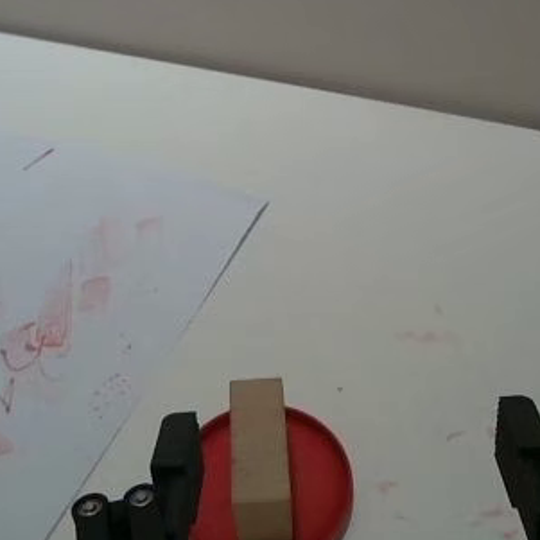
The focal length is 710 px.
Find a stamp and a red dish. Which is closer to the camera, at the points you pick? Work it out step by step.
Stamp: pixel (261, 454), depth ≈ 24.4 cm
Red dish: pixel (316, 512), depth ≈ 26.9 cm
Compare the depths: 24.4 < 26.9
Closer: stamp
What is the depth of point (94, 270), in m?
0.338
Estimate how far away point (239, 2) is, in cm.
43.8
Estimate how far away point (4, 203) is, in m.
0.360
